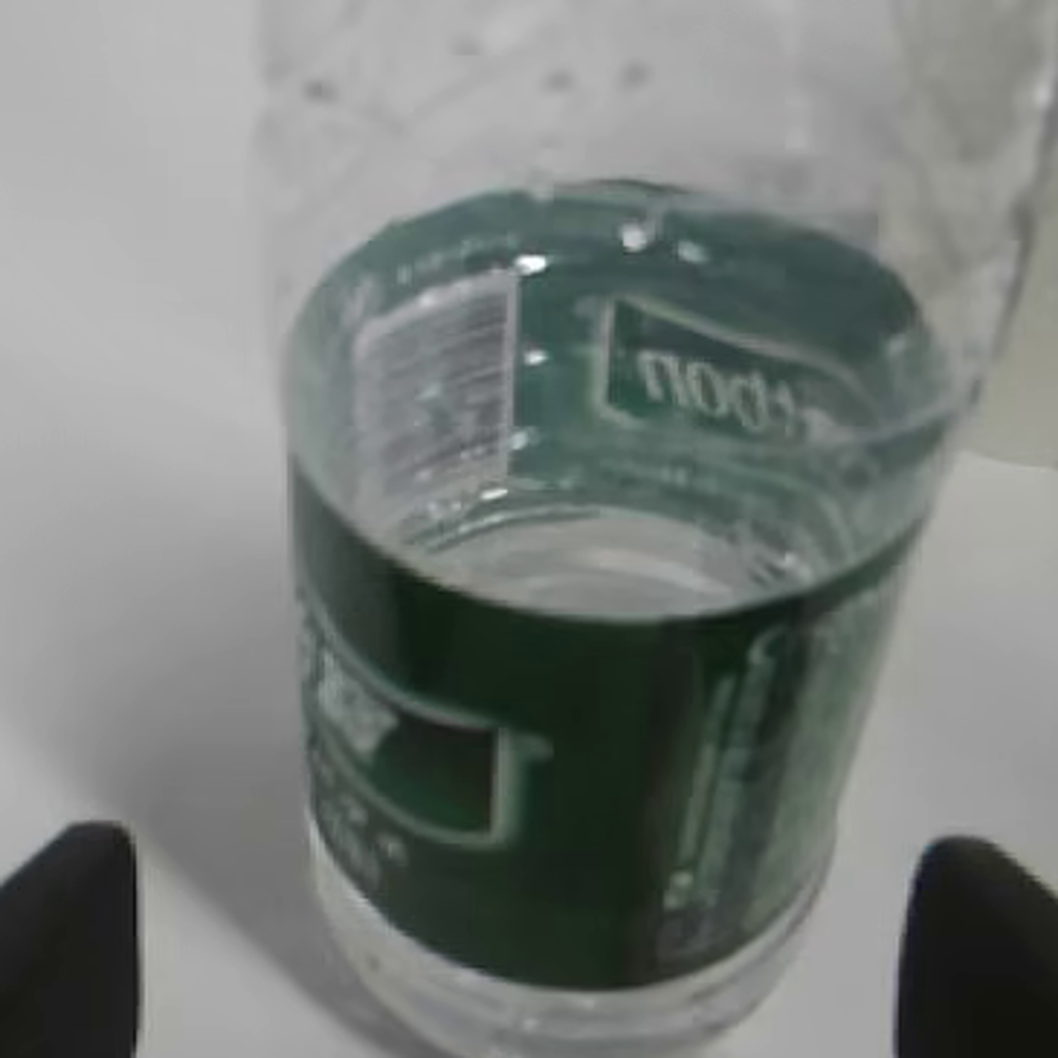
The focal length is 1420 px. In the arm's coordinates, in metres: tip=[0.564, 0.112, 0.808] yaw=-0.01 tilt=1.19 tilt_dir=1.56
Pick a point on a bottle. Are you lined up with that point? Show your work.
Bottle: pixel (610, 711)
Spot straight below the gripper: (533, 893)
Error right in the picture ≈ 0.005 m
Error up in the picture ≈ 0.003 m
Picture right, in the arm's axes = (cos(yaw), sin(yaw)) = (cos(-0.01), sin(-0.01)) = (1.000, -0.010)
Picture up, in the arm's axes = (-sin(yaw), cos(yaw)) = (0.010, 1.000)
Move = error right × picture right + error up × picture up = 0.005 × (1.000, -0.010) + 0.003 × (0.010, 1.000) = (0.005, 0.003) m
New position = tip + move = (0.564, 0.112) + (0.005, 0.003) = (0.569, 0.115) m
Length of the move = √(0.005² + 0.003²) = 0.006 m
Lined up (within 0.02 m)? 0.006 < 0.02, so yes
